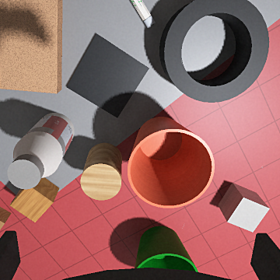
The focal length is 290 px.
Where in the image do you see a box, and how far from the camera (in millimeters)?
(29, 44), 322 millimeters

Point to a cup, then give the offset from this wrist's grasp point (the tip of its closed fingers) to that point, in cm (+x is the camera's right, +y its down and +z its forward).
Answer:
[169,164], offset (4.1, -0.7, 28.3)

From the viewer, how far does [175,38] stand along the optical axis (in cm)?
30.9

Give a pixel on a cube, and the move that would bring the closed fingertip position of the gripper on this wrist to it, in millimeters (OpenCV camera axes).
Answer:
(35, 199), offset (-135, 37, 267)

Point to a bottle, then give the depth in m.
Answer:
[40, 150], 0.280 m

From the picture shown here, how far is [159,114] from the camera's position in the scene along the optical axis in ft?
1.27

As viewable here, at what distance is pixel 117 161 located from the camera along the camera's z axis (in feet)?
1.19

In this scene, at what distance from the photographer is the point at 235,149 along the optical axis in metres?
0.41

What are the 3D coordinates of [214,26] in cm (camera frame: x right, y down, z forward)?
(8.9, -13.7, 35.3)

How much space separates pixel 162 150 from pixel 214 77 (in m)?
0.12

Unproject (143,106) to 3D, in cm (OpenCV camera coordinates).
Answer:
(0.5, -4.4, 38.1)

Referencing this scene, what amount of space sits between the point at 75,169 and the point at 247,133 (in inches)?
9.57

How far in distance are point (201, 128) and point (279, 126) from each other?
0.348 ft

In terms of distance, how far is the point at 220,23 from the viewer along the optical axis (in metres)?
0.35

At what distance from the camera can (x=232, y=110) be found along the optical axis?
390 mm

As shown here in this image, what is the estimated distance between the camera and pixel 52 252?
0.45 m

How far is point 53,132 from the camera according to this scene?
0.32 meters

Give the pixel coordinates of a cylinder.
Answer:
(102,172)

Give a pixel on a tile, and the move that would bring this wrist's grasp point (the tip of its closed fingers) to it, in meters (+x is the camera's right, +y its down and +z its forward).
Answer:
[107, 76], offset (-0.039, -0.119, 0.254)
